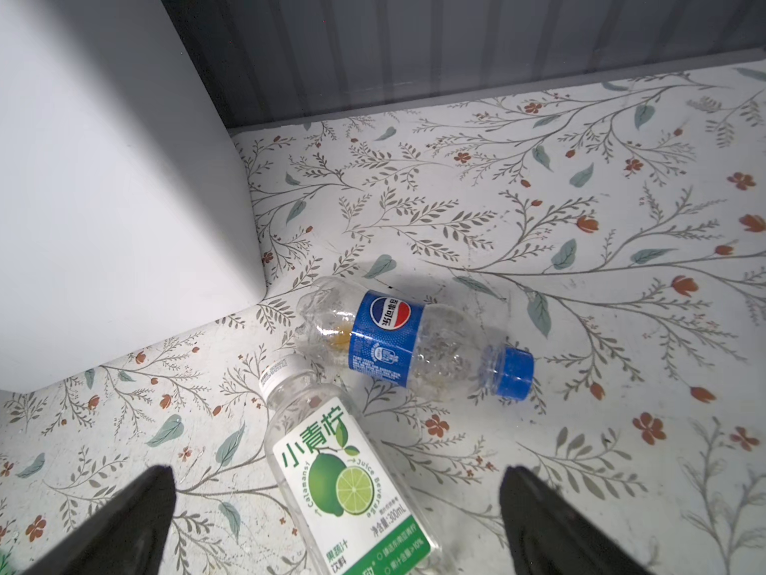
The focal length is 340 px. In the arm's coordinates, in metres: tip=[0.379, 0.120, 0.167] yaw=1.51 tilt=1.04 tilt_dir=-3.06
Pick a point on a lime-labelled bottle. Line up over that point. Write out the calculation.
Lime-labelled bottle: at (363, 527)
Going straight down, the gripper lands at: (379, 500)
Error right in the picture ≈ -0.009 m
Error up in the picture ≈ -0.013 m
Picture right, in the arm's axes = (cos(yaw), sin(yaw)) = (cos(1.51), sin(1.51)) = (0.061, 0.998)
Picture up, in the arm's axes = (-sin(yaw), cos(yaw)) = (-0.998, 0.061)
Move = error right × picture right + error up × picture up = -0.009 × (0.061, 0.998) + (-0.013) × (-0.998, 0.061) = (0.012, -0.010) m
Goal = tip + move = (0.379, 0.120) + (0.012, -0.010) = (0.391, 0.110) m
Length of the move = √(0.012² + (-0.010)²) = 0.016 m
Lined up before the move (within 0.02 m)? 0.016 < 0.02, so yes
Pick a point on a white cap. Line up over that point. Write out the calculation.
White cap: at (290, 365)
Going straight down, the gripper lands at: (379, 500)
Error right in the picture ≈ -0.058 m
Error up in the picture ≈ 0.079 m
Picture right, in the arm's axes = (cos(yaw), sin(yaw)) = (cos(1.51), sin(1.51)) = (0.061, 0.998)
Picture up, in the arm's axes = (-sin(yaw), cos(yaw)) = (-0.998, 0.061)
Move = error right × picture right + error up × picture up = -0.058 × (0.061, 0.998) + 0.079 × (-0.998, 0.061) = (-0.082, -0.053) m
Goal = tip + move = (0.379, 0.120) + (-0.082, -0.053) = (0.297, 0.067) m
Length of the move = √((-0.082)² + (-0.053)²) = 0.098 m
Lined up before the move (within 0.02 m)? 0.098 ≥ 0.02, so no
